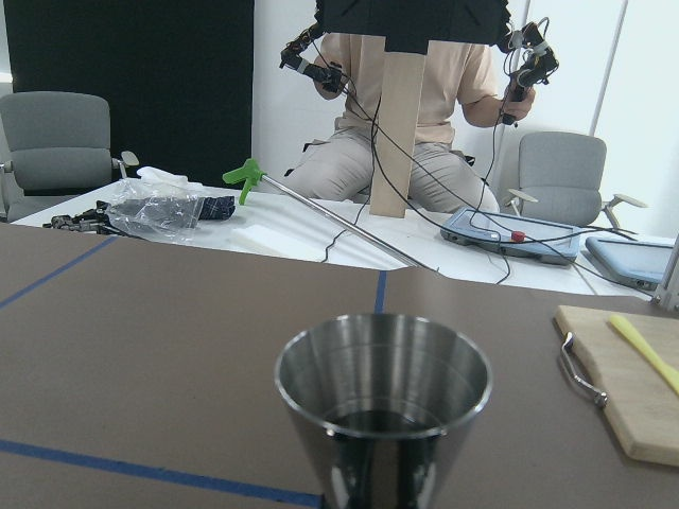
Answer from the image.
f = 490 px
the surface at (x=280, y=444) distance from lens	374 millimetres
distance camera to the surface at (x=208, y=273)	644 millimetres
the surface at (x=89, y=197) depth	1180 millimetres
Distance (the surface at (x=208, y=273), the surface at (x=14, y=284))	221 millimetres
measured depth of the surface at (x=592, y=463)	379 millimetres
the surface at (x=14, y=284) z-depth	575 millimetres
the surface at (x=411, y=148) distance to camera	1222 millimetres
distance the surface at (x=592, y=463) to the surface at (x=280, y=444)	241 millimetres
